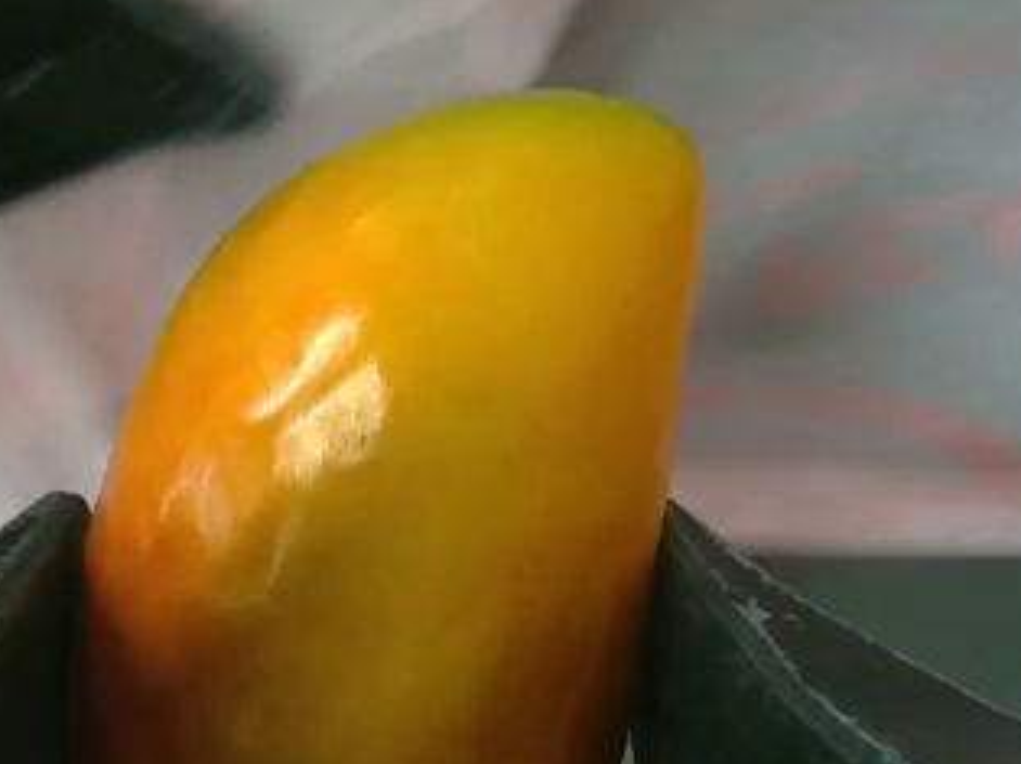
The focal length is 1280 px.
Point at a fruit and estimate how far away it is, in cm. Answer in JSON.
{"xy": [382, 499], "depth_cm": 10.7}
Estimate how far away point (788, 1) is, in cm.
25.7
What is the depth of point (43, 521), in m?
0.129
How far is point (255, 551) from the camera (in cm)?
10.9
